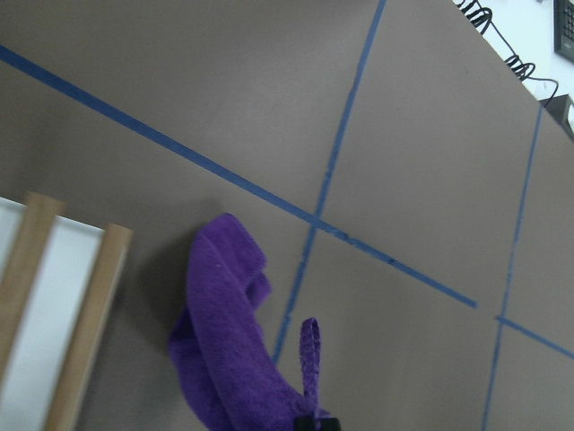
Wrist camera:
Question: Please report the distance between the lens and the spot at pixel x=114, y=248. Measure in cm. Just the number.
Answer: 24.2

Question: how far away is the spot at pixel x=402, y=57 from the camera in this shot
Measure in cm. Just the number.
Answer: 54.4

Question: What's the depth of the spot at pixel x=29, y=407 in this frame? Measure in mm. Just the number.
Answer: 303

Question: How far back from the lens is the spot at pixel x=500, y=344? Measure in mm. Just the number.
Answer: 656

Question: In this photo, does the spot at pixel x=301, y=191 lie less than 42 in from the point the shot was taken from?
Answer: yep

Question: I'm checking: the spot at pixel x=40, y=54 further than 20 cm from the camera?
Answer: yep

